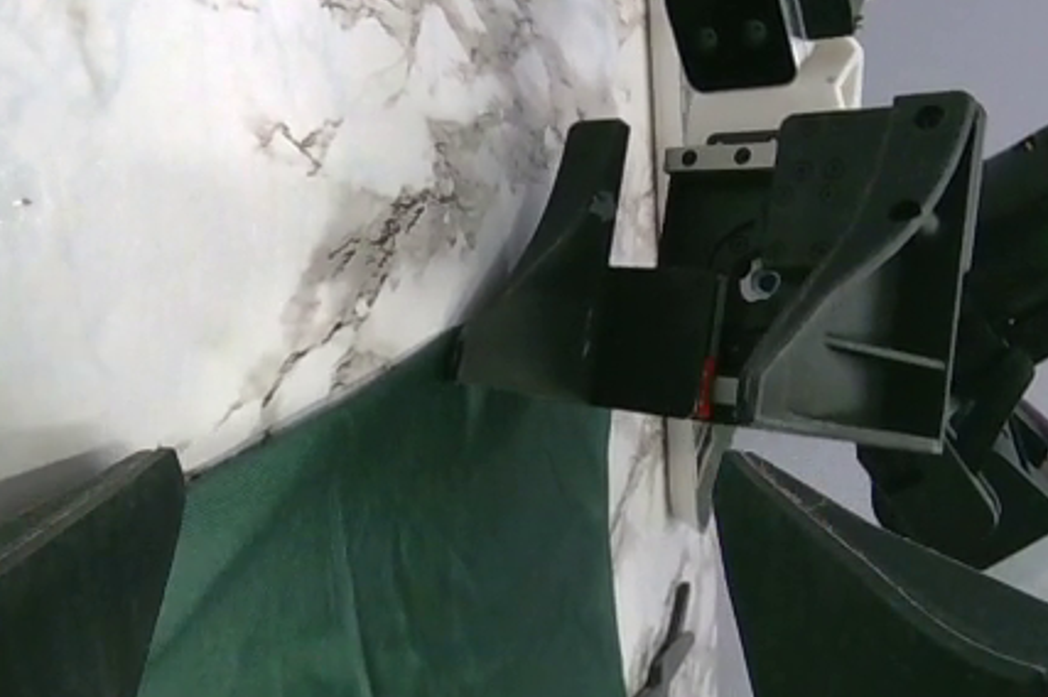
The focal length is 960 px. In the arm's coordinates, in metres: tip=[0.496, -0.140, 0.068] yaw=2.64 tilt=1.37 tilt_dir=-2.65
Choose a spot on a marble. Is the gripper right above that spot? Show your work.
Marble: pixel (138, 89)
Spot straight below the gripper: (184, 471)
Error right in the picture ≈ -0.017 m
Error up in the picture ≈ 0.062 m
Picture right, in the arm's axes = (cos(yaw), sin(yaw)) = (cos(2.64), sin(2.64)) = (-0.877, 0.481)
Picture up, in the arm's axes = (-sin(yaw), cos(yaw)) = (-0.481, -0.877)
Move = error right · picture right + error up · picture up = -0.017 · (-0.877, 0.481) + 0.062 · (-0.481, -0.877) = (-0.015, -0.063) m
New position = tip + move = (0.496, -0.140) + (-0.015, -0.063) = (0.481, -0.203) m
Length of the move = √((-0.015)² + (-0.063)²) = 0.065 m
Lined up (within 0.02 m)? 0.065 ≥ 0.02, so no
